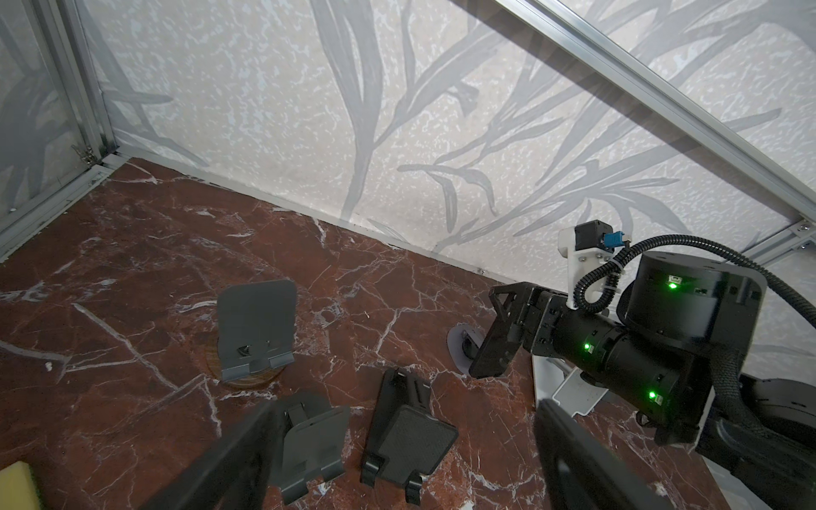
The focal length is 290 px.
> In the gripper's frame of reference, is the grey stand near (x=309, y=441) up or down from the jaws' axis, and how much? I need it in cm. No need to be exact.
down 16
> Please find the distance between the black stand near (x=406, y=441) and the gripper's fingertips. I need it in cm. No need to be exact. Just the number.
23
> What's the left-right separation from the fingertips to the grey stand near (x=309, y=441)? I need it in cm. No need to be exact.
left 8
> How far should the end effector advance along its axis to be level with the grey stand near (x=309, y=441)? I need it in cm. No need to be exact. Just the number.
10
